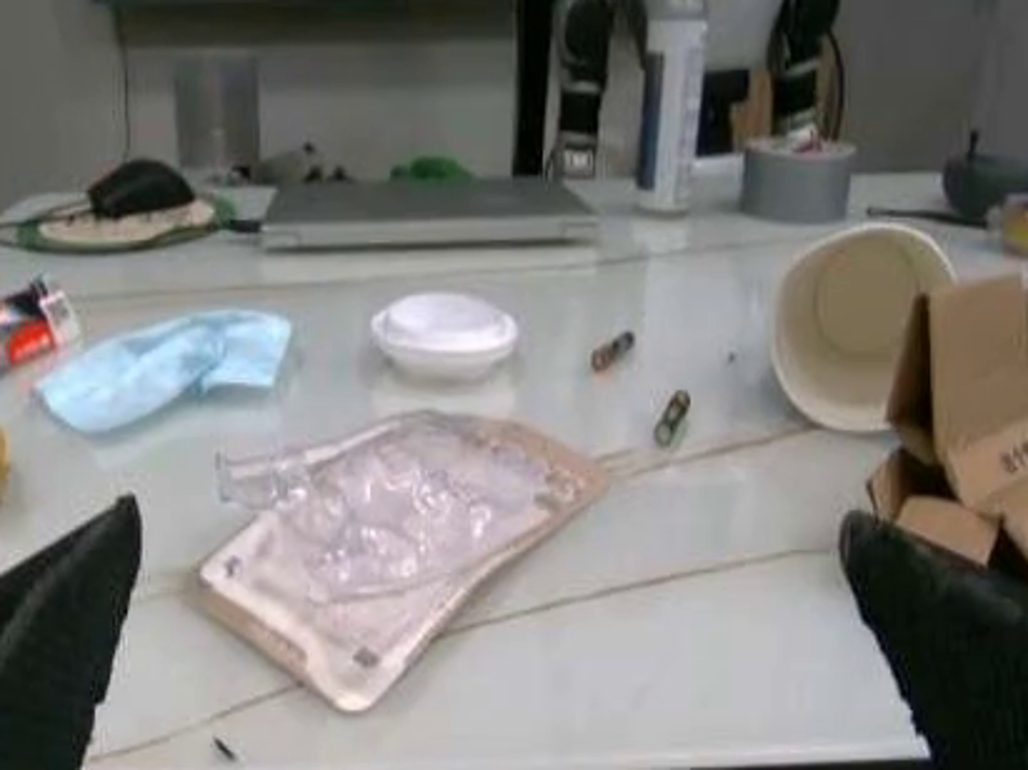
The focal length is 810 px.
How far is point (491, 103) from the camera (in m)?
2.498
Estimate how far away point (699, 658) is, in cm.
29.6
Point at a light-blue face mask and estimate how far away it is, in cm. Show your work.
Position in the image: (136, 373)
Edges: (42, 402), (288, 334)
Apparent size = sqrt((288 - 42)^2 + (402 - 334)^2) = 255 px
Actual size: about 14.8 cm
Distance = focal length * actual size / apparent size = 810 * 14.8 / 255 = 47.0 cm
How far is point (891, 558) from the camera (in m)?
0.111
